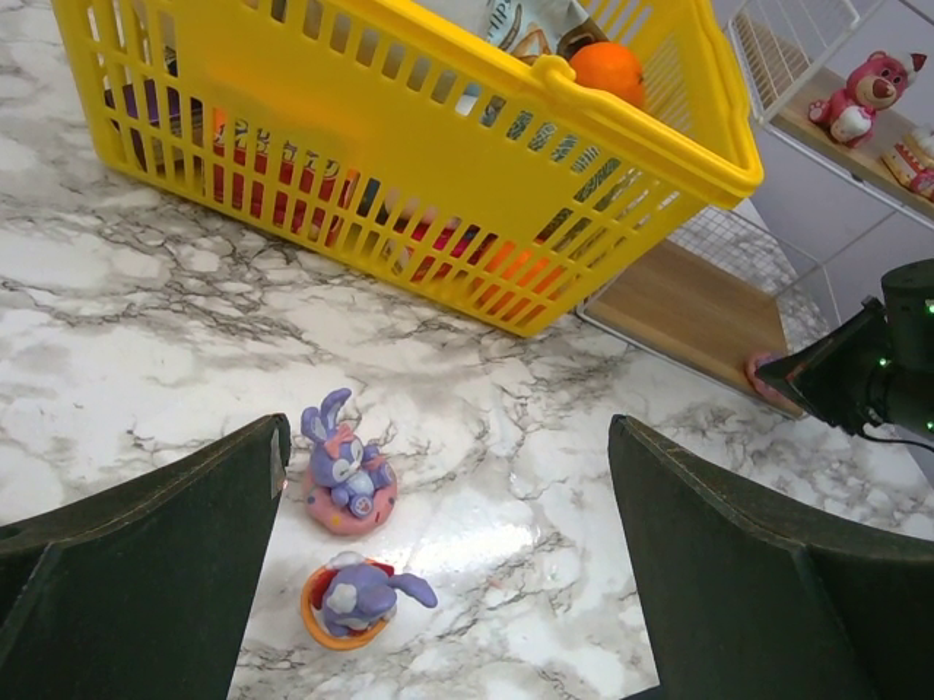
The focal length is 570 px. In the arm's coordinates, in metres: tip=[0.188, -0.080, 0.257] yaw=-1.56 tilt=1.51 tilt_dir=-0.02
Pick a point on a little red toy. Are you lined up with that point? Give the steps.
Little red toy: pixel (877, 83)
Spot straight below the gripper: (301, 599)
Error right in the image ~ 0.292 m
Error up in the image ~ 0.307 m
Image right, in the arm's axes = (cos(yaw), sin(yaw)) = (cos(-1.56), sin(-1.56)) = (0.011, -1.000)
Image up, in the arm's axes = (-sin(yaw), cos(yaw)) = (1.000, 0.011)
Move = error right * image right + error up * image up = 0.292 * (0.011, -1.000) + 0.307 * (1.000, 0.011) = (0.310, -0.289) m
Target = tip + move = (0.188, -0.080) + (0.310, -0.289) = (0.498, -0.369) m
Distance to move = sqrt(0.310**2 + (-0.289)**2) = 0.424 m
Lined up (within 0.02 m)? 0.424 >= 0.02, so no
